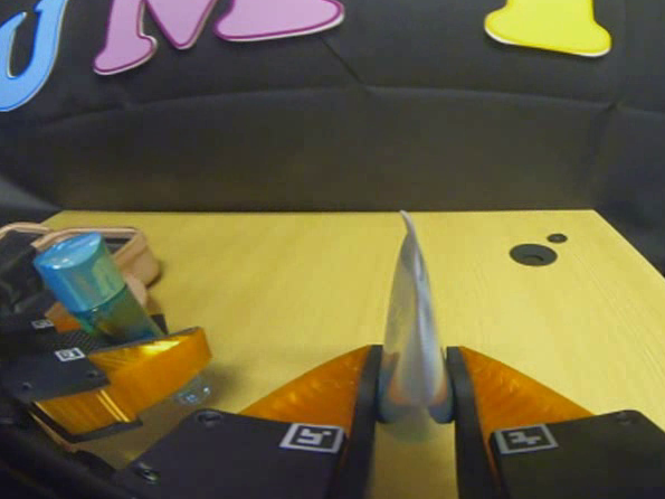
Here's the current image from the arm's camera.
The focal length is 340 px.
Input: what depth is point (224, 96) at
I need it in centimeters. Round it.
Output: 39 cm.
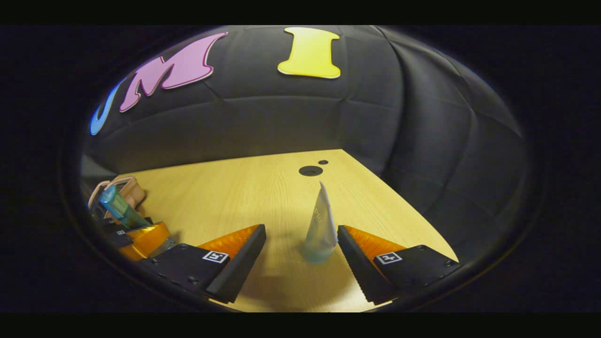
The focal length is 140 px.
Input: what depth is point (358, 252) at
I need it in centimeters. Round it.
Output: 9 cm.
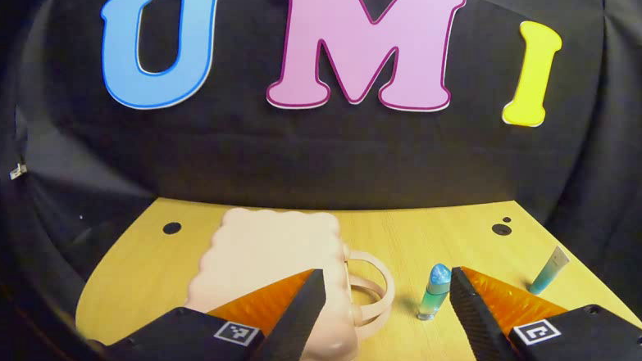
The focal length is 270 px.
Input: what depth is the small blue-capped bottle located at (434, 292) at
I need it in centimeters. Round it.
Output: 32 cm.
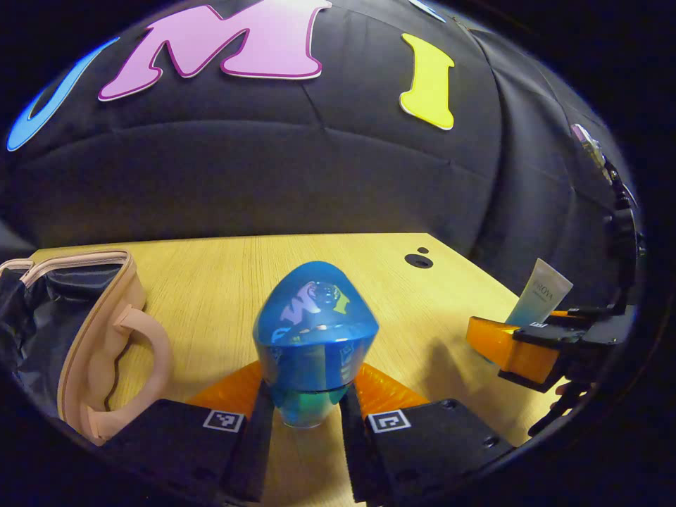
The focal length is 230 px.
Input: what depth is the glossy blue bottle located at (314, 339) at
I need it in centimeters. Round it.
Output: 7 cm.
